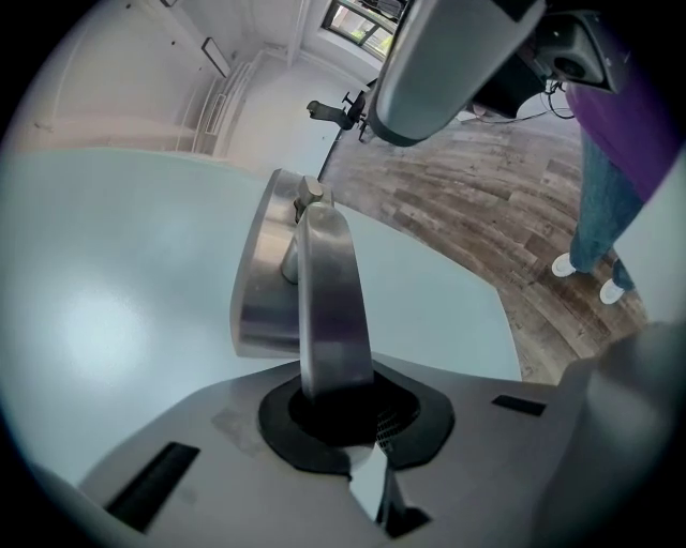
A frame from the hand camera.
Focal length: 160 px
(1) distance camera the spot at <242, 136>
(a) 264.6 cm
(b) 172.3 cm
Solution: (a)
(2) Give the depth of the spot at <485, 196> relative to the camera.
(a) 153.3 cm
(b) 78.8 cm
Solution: (b)
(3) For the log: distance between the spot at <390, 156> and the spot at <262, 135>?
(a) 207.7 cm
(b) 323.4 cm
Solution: (b)
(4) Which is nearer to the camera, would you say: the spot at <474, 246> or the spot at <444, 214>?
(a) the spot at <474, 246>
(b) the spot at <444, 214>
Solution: (a)
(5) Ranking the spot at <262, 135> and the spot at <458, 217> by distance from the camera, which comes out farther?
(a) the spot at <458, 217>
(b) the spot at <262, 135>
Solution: (b)
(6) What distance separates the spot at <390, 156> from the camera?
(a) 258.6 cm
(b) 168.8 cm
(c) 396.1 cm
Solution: (b)
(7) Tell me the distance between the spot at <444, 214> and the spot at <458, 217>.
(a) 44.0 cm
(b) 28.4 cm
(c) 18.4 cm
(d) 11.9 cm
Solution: (d)
